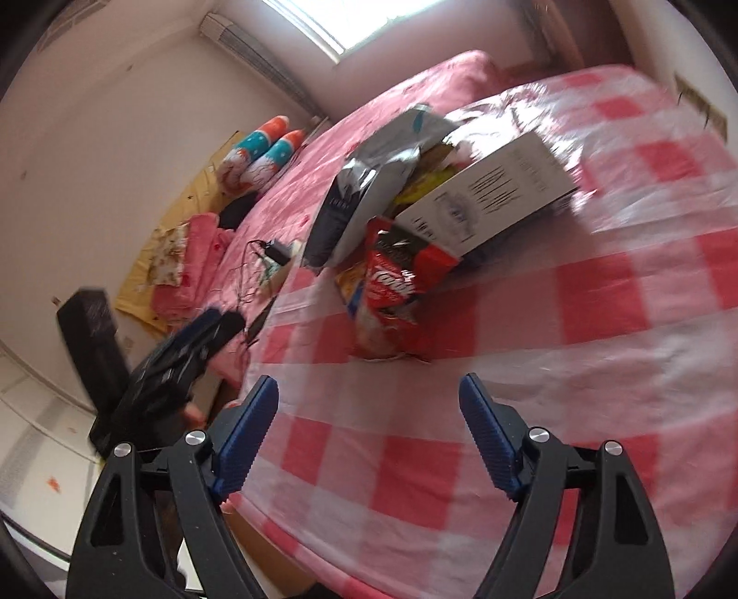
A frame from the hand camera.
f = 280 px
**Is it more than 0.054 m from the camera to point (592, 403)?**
yes

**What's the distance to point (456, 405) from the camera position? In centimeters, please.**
The depth is 16.0 cm.

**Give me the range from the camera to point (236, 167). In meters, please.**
About 1.731 m from the camera.

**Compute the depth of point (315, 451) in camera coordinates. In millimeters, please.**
It's roughly 212 mm from the lens.

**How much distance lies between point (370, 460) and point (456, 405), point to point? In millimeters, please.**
Looks like 72 mm.

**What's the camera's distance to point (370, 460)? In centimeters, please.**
It's roughly 17.7 cm from the lens.

